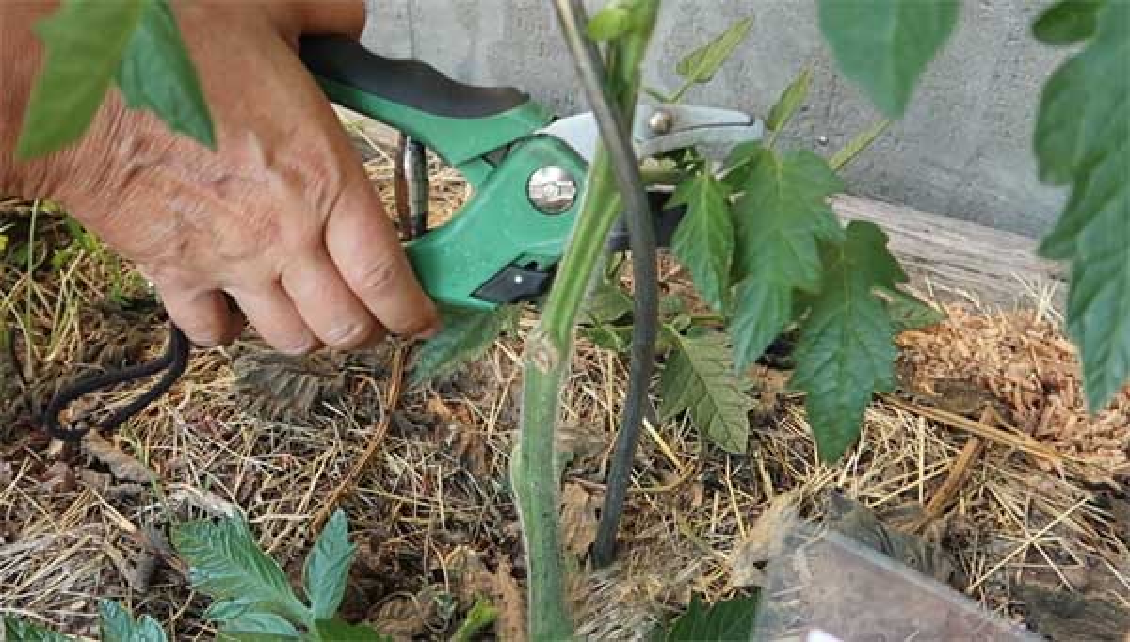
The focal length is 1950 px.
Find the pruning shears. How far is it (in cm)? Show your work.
Position in the image: (496, 172)
Endpoints: (44, 415), (744, 115)
Apparent size = sqrt((744 - 44)^2 + (415 - 115)^2) = 762 px
Real size ≈ 23.1 cm
Distance from the camera = focal length * real size / apparent size = 1950 * 23.1 / 762 = 59.1 cm
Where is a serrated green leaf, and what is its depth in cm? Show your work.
Position in the image: (848, 337)
Endpoints: (827, 460), (867, 223)
Apparent size = sqrt((867 - 827)^2 + (460 - 223)^2) = 240 px
Real size ≈ 6.5 cm
Distance from the camera = focal length * real size / apparent size = 1950 * 6.5 / 240 = 52.8 cm
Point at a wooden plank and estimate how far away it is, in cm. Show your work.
Position in the image: (961, 255)
Endpoints: (833, 206), (1063, 294)
Apparent size = sqrt((1063 - 833)^2 + (294 - 206)^2) = 246 px
Real size ≈ 10.3 cm
Distance from the camera = focal length * real size / apparent size = 1950 * 10.3 / 246 = 81.6 cm
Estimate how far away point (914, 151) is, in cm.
90.7
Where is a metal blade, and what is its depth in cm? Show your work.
Position in the image: (665, 130)
Endpoints: (539, 132), (763, 128)
Apparent size = sqrt((763 - 539)^2 + (132 - 128)^2) = 224 px
Real size ≈ 6.4 cm
Distance from the camera = focal length * real size / apparent size = 1950 * 6.4 / 224 = 55.7 cm
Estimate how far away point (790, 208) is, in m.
0.505
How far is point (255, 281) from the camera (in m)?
0.608
